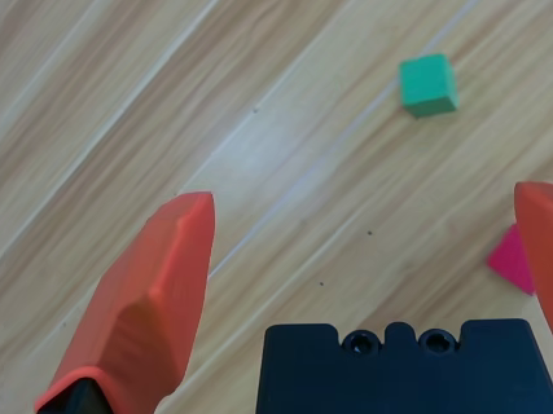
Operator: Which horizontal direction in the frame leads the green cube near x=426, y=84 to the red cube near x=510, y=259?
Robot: right
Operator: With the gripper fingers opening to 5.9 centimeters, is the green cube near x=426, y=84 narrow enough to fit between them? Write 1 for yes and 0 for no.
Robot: 1
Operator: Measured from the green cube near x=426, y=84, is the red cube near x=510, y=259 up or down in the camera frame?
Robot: down
